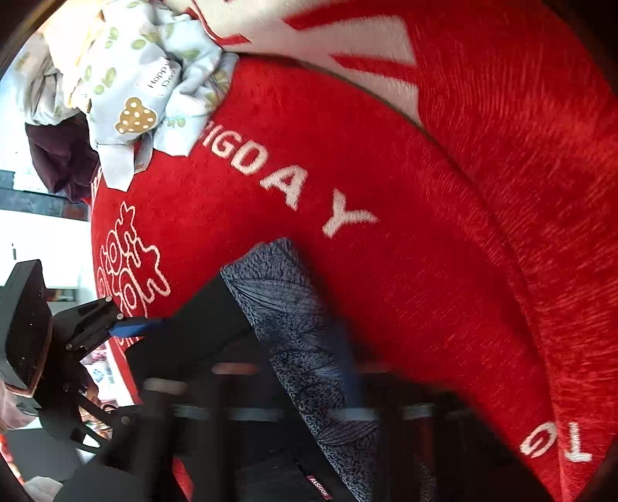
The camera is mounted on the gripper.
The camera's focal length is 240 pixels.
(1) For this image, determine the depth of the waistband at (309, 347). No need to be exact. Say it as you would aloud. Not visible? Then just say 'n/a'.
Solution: Ten centimetres.
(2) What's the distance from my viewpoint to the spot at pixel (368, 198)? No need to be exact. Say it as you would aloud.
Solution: Twelve centimetres.
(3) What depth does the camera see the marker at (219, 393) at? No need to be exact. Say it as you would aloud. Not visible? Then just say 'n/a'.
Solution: n/a
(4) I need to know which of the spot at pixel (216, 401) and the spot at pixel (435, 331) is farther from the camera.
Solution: The spot at pixel (435, 331).
